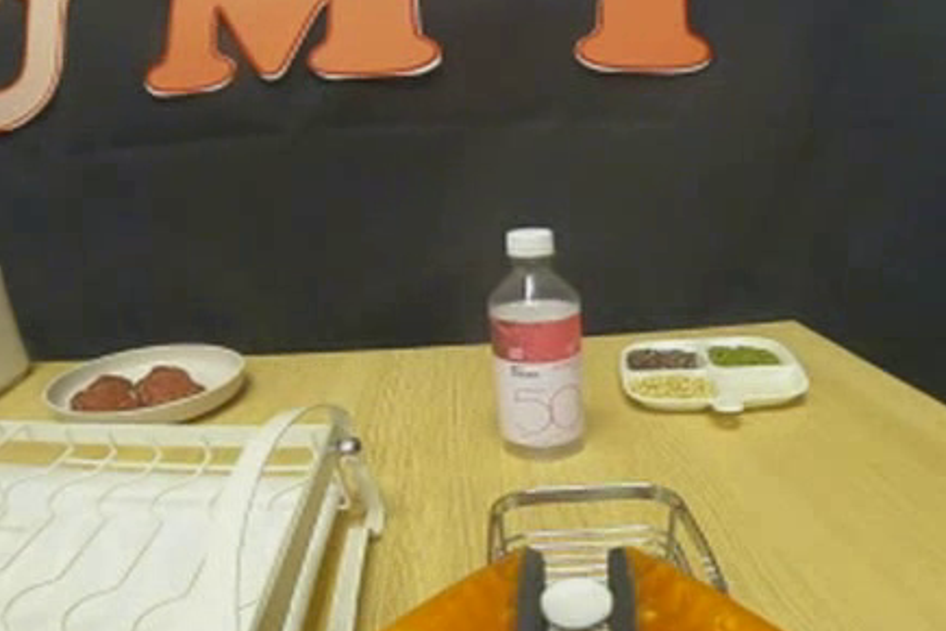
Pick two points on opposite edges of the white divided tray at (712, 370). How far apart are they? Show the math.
Real span ≈ 16.1 cm
Edges: (620, 375), (807, 375)
Span in the image = 807 − 620 = 187 px
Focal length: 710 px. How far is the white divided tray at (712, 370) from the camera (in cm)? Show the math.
Depth = focal length × real span ÷ span in the image = 710 × 16.1 ÷ 187 = 61.1 cm
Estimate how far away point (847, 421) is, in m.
0.534
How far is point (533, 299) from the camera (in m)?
0.450
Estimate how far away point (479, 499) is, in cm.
42.4
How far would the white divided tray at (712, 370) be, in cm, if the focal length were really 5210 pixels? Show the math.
Depth = focal length × real span ÷ span in the image = 5210 × 16.1 ÷ 187 = 448.6 cm
